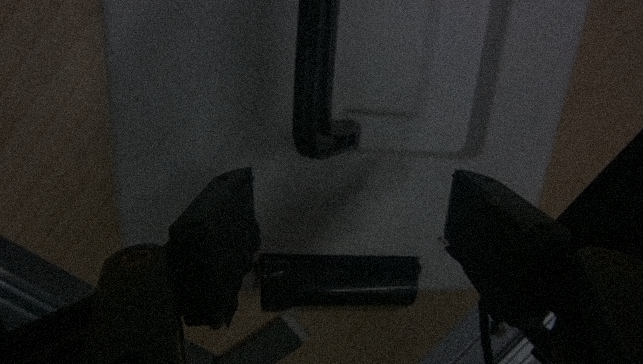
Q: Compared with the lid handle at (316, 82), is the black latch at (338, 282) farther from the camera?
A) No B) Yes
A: B)
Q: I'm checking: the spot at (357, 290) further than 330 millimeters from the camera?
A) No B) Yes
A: A)
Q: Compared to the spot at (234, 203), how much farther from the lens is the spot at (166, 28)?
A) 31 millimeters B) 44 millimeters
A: A)
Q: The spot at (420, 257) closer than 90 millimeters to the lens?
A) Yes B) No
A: B)
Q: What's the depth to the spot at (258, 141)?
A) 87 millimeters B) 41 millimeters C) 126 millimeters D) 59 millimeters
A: C)
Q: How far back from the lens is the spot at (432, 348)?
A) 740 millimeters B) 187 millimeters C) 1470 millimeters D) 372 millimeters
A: B)
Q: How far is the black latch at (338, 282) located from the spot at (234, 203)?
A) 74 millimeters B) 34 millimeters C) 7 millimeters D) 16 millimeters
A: A)
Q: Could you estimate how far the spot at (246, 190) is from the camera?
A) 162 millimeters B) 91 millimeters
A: B)
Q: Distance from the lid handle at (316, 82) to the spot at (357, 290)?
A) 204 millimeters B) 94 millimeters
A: B)
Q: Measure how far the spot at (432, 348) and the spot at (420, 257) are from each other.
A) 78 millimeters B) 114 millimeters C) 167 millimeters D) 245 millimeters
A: A)
